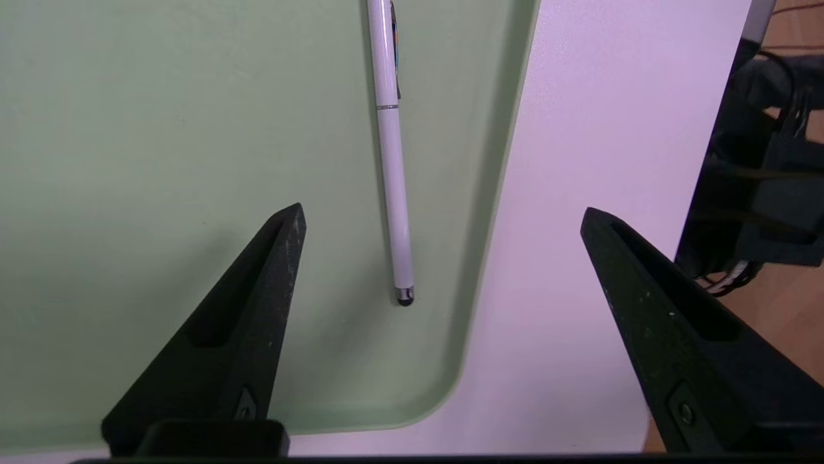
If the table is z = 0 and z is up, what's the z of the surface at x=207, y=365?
About 112 mm.
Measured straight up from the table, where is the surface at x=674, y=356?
About 128 mm.
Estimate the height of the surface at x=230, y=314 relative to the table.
About 98 mm.
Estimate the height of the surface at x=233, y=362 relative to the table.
About 112 mm.
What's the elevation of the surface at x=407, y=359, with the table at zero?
About 0 mm.
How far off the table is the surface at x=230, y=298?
About 96 mm.
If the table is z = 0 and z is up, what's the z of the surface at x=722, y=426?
About 142 mm.
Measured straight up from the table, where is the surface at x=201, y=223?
About 0 mm.
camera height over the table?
About 184 mm.
